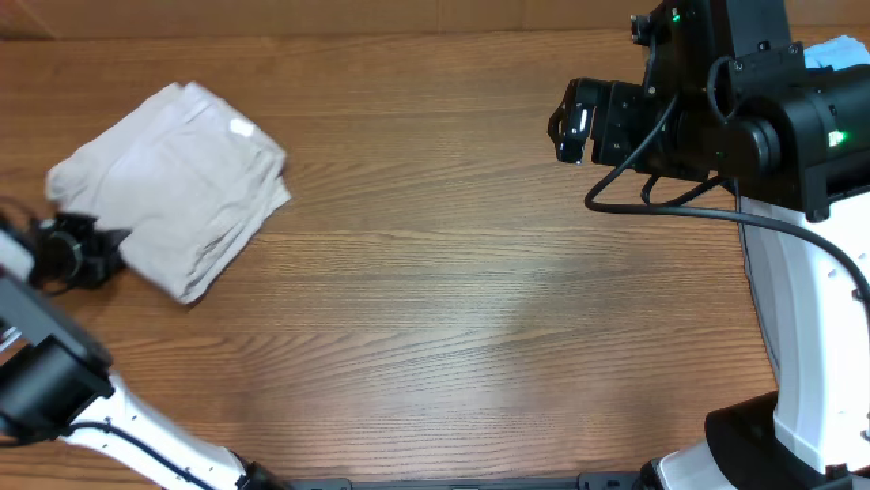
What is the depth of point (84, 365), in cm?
52.9
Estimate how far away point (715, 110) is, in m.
0.407
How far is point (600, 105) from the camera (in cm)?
49.7
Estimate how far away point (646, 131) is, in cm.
47.4
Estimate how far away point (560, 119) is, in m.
0.555
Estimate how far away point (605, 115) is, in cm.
48.9
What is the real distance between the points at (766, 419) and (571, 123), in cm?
26.8
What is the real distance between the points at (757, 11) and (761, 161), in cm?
10.0
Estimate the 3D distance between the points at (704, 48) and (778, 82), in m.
0.049
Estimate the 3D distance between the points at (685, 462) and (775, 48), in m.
0.412
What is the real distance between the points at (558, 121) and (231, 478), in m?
0.493
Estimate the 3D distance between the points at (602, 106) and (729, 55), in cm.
12.1
